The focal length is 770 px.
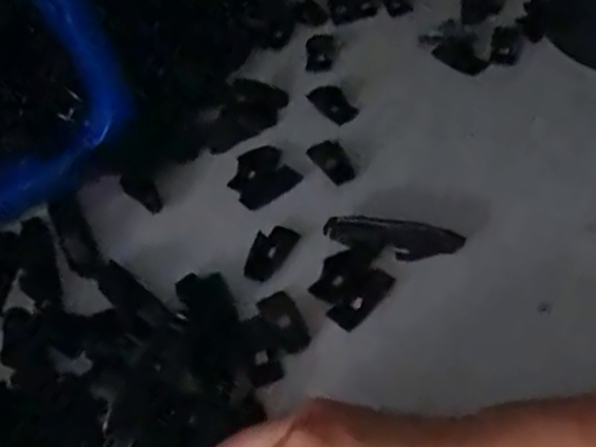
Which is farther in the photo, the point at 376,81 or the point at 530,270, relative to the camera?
the point at 376,81

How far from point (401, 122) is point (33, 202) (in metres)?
0.255

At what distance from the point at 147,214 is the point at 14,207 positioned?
0.296 ft

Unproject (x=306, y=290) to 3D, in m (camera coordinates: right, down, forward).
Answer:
(0.005, 0.039, 0.447)

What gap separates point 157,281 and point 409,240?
154 mm

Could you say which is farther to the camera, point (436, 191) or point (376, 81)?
point (376, 81)

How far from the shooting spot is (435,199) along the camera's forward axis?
0.484 meters

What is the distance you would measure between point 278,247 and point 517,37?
0.850 ft

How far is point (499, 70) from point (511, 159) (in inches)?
3.56

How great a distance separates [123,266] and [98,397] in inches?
3.57

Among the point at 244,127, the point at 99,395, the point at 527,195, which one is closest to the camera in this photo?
the point at 99,395

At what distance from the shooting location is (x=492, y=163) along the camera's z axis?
19.56 inches

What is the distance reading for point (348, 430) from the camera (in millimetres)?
321

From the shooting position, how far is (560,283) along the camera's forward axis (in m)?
0.441

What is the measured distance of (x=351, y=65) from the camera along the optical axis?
582mm

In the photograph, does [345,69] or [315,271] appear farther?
[345,69]

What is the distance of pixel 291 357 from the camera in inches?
16.79

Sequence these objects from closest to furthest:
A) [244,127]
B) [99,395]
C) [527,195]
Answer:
[99,395] < [527,195] < [244,127]

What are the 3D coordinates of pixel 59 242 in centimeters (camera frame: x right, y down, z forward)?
(-15.3, 1.2, 50.3)

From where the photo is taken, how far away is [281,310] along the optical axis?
443 mm

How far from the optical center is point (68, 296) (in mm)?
474

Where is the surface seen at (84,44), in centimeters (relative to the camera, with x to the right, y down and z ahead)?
(-15.1, -12.7, 55.0)

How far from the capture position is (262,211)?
0.494 m
